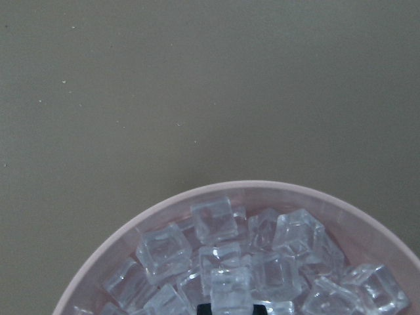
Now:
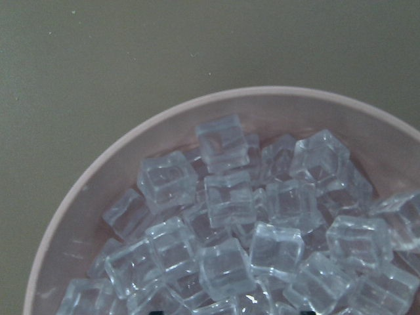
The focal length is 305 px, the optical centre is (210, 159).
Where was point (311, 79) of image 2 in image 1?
[286, 146]
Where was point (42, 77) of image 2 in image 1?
[31, 143]
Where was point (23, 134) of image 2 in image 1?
[11, 200]
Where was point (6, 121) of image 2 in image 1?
out of view
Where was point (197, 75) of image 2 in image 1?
[183, 143]
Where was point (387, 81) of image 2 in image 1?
[351, 149]
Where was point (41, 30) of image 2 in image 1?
[31, 98]
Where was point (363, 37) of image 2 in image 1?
[329, 109]
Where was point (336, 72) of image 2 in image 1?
[307, 141]
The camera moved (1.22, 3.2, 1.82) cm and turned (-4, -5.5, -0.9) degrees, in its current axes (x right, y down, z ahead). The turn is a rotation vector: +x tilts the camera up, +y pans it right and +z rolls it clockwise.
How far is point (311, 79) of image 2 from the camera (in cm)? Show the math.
Match in image 1: (286, 146)
Lens distortion: small
Without the rotation = (286, 146) rotated by (4, 5.5, 0.9) degrees = (319, 125)
Disparity in y = 125 - 79 = 46 px
Pixels from centre = 125 - 159 = -34 px
Depth = (focal length · move down - pixels from centre · move ahead) / disparity = (305 · 3.2 - (-34) · 1.82) / 46 = (976 - (-61.88)) / 46 = 1037.88 / 46 = 22.6 cm
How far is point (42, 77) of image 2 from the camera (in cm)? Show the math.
Match in image 1: (31, 143)
Lens distortion: small
Without the rotation = (31, 143) rotated by (4, 5.5, 0.9) degrees = (68, 120)
Disparity in y = 120 - 77 = 43 px
Pixels from centre = 120 - 159 = -39 px
Depth = (focal length · move down - pixels from centre · move ahead) / disparity = (305 · 3.2 - (-39) · 1.82) / 43 = (976 - (-70.98)) / 43 = 1046.98 / 43 = 24.3 cm
